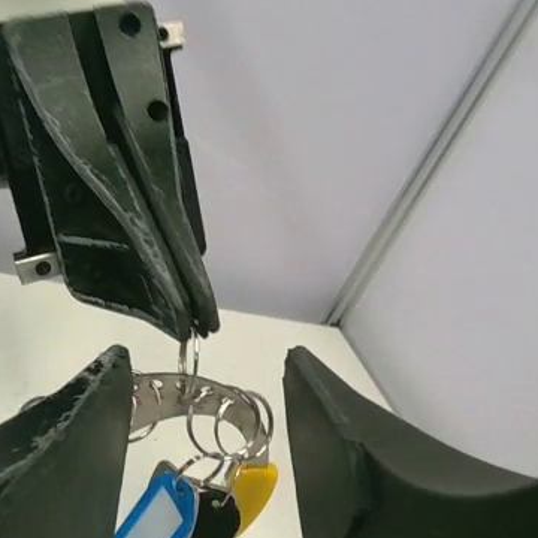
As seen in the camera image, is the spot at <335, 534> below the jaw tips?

yes

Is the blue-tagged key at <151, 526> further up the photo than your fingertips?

no

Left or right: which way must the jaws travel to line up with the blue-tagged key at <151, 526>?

left

